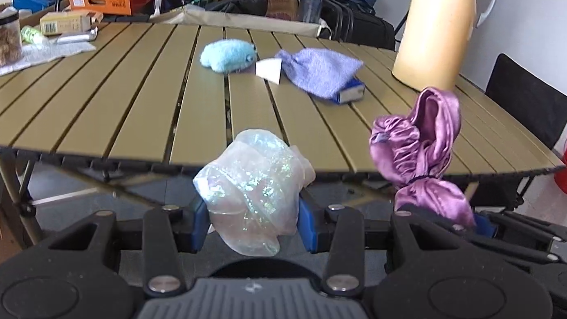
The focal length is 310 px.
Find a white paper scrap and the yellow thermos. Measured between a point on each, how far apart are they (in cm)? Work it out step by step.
White paper scrap: pixel (270, 69), depth ≈ 46.5 cm
Yellow thermos: pixel (441, 14), depth ≈ 45.6 cm
Gap across the image ≈ 33.4 cm
Depth gap = 46.5 − 45.6 = 0.9 cm
Total distance = √(gap across the image² + depth gap²) = √(33.4² + 0.9²) = 33.4 cm
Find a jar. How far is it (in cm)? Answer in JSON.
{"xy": [0, 41], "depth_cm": 39.1}
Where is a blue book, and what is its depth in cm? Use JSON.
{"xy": [350, 92], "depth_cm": 42.6}
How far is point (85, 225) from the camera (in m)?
0.081
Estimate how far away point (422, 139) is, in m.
0.193
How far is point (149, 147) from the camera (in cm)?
28.3
